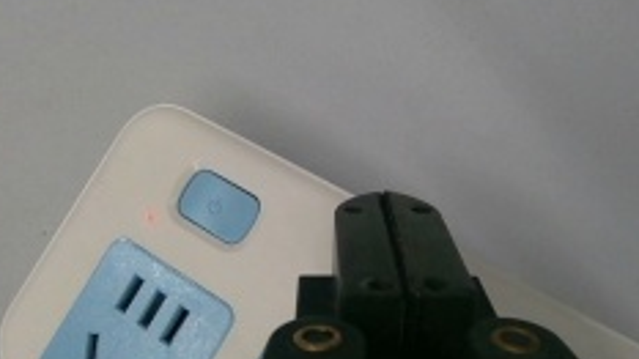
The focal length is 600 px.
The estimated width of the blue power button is 12mm.
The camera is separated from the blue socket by 122mm.
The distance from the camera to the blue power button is 126mm.
